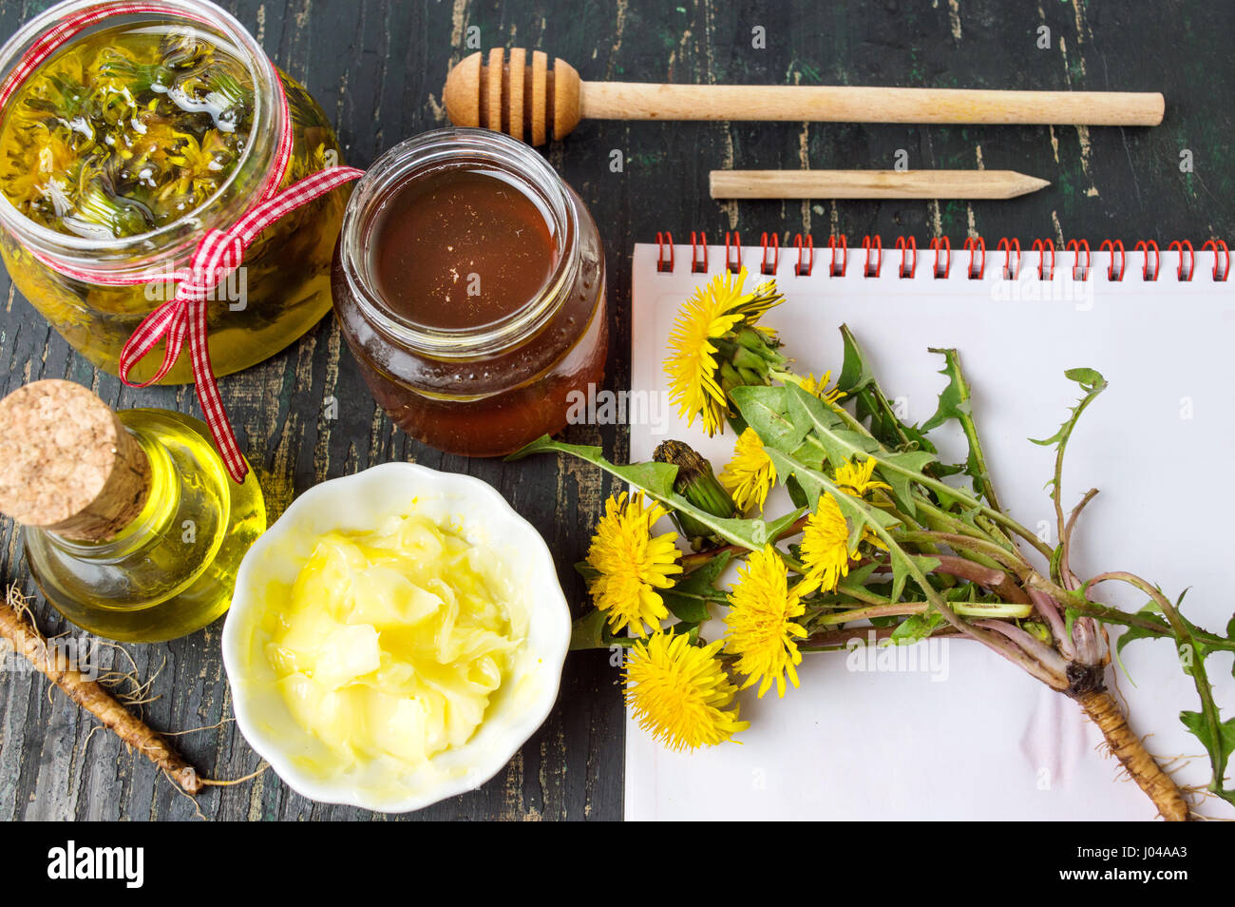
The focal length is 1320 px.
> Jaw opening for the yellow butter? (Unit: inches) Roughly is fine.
2 in
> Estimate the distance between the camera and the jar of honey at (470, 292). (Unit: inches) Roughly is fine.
12 in
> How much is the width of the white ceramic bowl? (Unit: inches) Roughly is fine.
3 in
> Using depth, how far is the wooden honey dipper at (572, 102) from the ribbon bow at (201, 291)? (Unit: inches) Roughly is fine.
5 in
